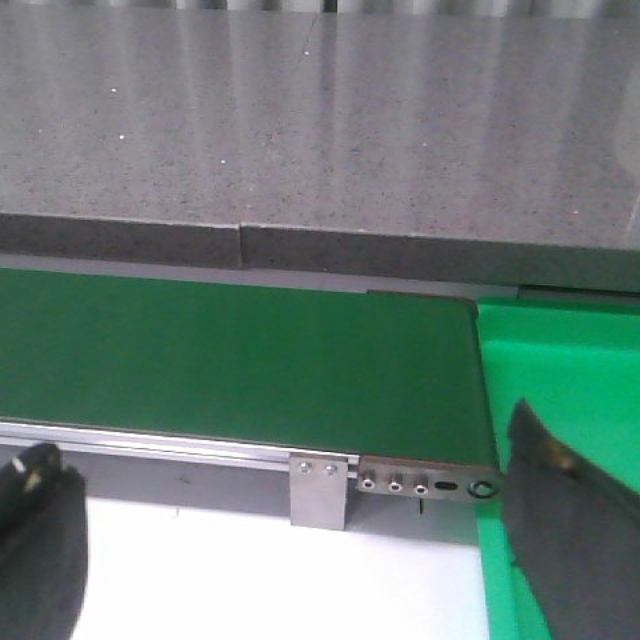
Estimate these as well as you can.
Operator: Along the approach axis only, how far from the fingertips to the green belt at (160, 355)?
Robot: 29.8 cm
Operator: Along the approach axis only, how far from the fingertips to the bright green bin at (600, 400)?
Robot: 34.0 cm
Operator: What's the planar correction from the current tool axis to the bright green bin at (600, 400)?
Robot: 23.6 cm to the right / 16.9 cm down
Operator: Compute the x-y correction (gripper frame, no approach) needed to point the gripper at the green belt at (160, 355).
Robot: 8.2 cm to the left / 11.4 cm down
